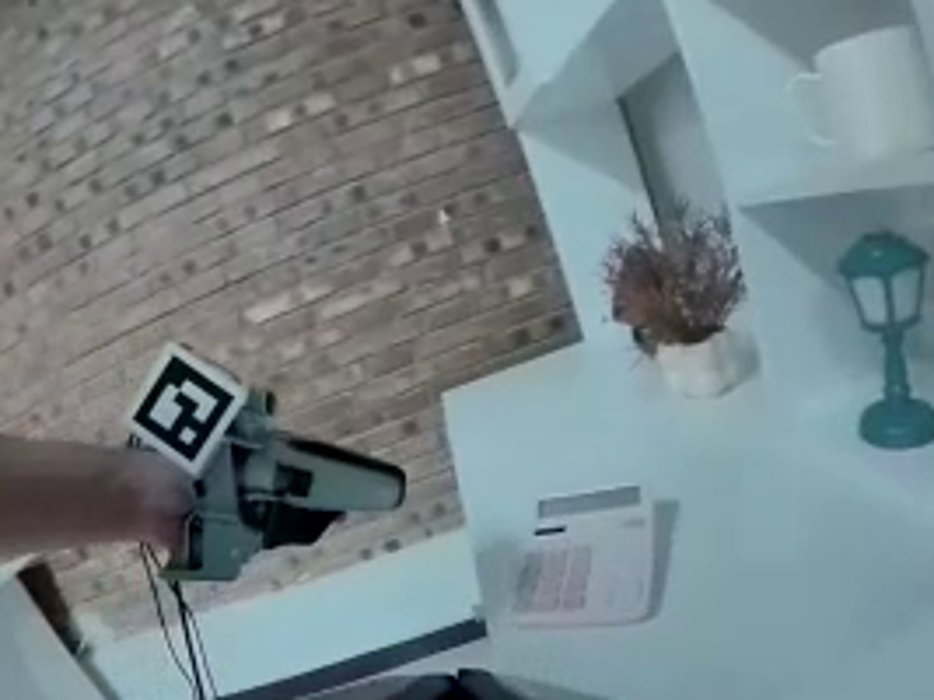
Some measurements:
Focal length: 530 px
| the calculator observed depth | 43 cm. |
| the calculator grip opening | 11 cm. |
